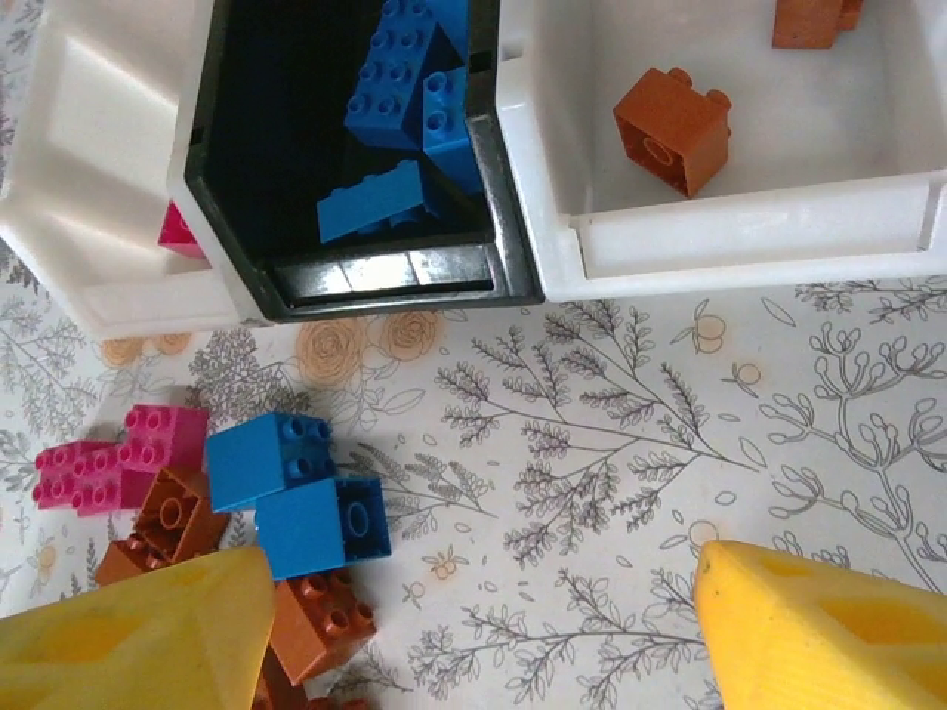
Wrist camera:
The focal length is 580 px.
Which way, left or right, should a helper shove the loose bricks at 281,503, as seen by the camera, so the gap between it and the gripper shrinks? -> Right.
Rotate the picture 90 degrees anticlockwise: which edge, bottom or top, is the loose bricks at 281,503 now closer to? -> Bottom.
